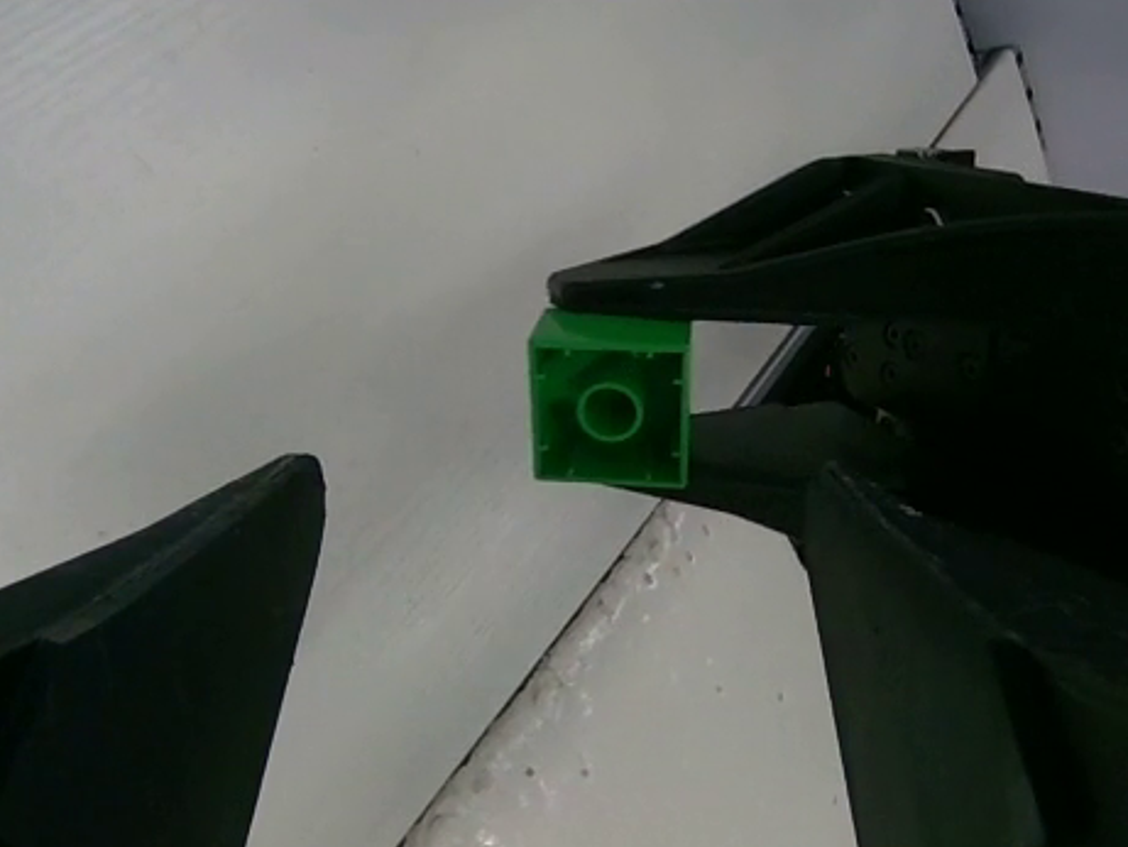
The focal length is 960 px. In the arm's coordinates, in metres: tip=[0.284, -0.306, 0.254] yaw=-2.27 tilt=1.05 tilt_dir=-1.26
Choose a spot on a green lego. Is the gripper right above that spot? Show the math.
Green lego: pixel (610, 378)
Where the gripper would land: (111, 388)
Gap right in the picture ≈ 0.031 m
Gap up in the picture ≈ 0.013 m
Picture right, in the arm's axes = (cos(yaw), sin(yaw)) = (cos(-2.27), sin(-2.27)) = (-0.644, -0.765)
Picture up, in the arm's axes = (-sin(yaw), cos(yaw)) = (0.765, -0.644)
Move = gap right × picture right + gap up × picture up = 0.031 × (-0.644, -0.765) + 0.013 × (0.765, -0.644) = (-0.010, -0.032) m
Target = tip + move = (0.284, -0.306) + (-0.010, -0.032) = (0.274, -0.338) m
Length of the move = √((-0.010)² + (-0.032)²) = 0.034 m
Lined up (within 0.02 m)? 0.034 ≥ 0.02, so no
